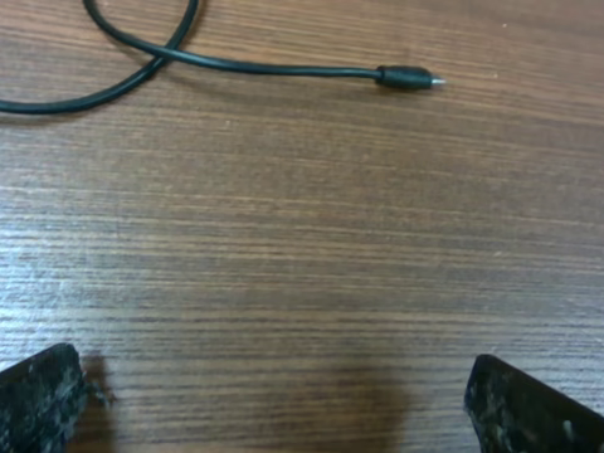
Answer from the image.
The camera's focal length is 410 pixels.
> how do i move the hand so it points straight at the small plug, left/right and up/down
In centimetres, please.
right by 4.7 and up by 5.6
> If the end effector travels 14cm straight along where it's pointed, does it stop short of the small plug?
No.
